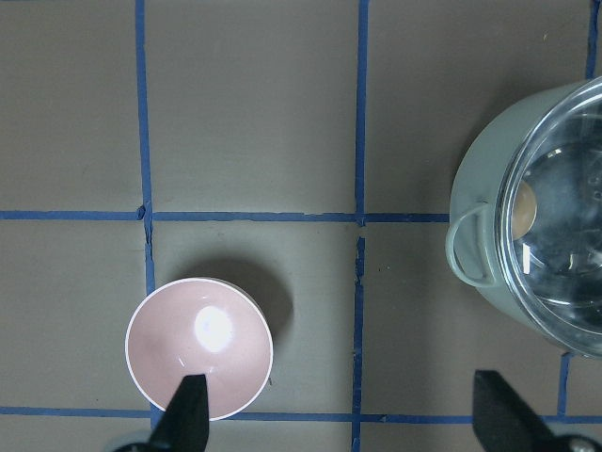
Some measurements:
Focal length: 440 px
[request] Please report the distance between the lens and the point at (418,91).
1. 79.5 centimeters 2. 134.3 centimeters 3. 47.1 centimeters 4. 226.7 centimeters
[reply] 3.
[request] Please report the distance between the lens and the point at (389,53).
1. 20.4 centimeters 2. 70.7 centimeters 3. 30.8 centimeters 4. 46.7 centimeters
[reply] 4.
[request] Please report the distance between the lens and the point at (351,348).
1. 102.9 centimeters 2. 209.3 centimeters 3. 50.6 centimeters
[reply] 3.
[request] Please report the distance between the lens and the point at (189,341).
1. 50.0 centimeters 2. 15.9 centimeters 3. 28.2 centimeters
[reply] 1.
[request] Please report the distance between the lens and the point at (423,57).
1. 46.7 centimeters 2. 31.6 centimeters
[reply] 1.
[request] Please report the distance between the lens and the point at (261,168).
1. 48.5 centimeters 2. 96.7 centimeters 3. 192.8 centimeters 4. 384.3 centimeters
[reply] 1.
